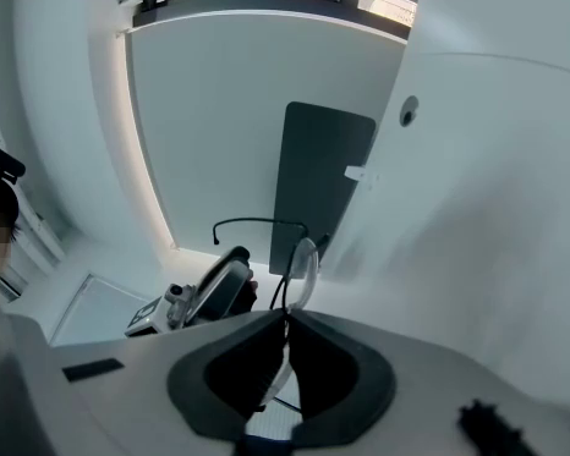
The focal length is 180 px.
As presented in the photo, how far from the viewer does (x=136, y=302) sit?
38.10 inches

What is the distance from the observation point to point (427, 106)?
0.240 meters

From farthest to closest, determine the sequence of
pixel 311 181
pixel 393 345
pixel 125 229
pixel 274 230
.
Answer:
1. pixel 125 229
2. pixel 274 230
3. pixel 311 181
4. pixel 393 345

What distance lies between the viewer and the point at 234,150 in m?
0.675

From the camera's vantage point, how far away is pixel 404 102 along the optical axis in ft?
1.026

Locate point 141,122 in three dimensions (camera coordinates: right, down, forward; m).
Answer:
(-0.627, -0.446, 0.614)

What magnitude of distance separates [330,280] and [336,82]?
2.247 feet

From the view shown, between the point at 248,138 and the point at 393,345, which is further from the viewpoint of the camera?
the point at 248,138

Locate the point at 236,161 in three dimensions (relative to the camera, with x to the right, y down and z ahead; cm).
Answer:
(-19.7, -26.6, 70.6)

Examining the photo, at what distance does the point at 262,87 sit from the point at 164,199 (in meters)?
0.750

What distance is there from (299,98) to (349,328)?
0.642m

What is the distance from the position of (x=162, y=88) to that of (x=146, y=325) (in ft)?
2.607

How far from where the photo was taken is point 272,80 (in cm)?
49.2

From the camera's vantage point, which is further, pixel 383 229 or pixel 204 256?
pixel 204 256

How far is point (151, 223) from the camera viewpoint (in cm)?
89.8

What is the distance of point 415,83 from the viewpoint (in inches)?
10.50

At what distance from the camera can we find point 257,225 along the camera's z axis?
0.930 metres

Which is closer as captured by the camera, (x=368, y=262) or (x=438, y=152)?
(x=438, y=152)

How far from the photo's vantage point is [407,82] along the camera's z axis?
291 millimetres

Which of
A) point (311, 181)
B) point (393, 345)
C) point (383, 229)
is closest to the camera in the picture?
point (393, 345)

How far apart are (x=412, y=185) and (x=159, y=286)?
51.90 inches

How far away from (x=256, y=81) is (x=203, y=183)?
0.490 meters

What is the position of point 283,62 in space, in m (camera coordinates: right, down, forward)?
(-0.010, -0.510, 0.450)
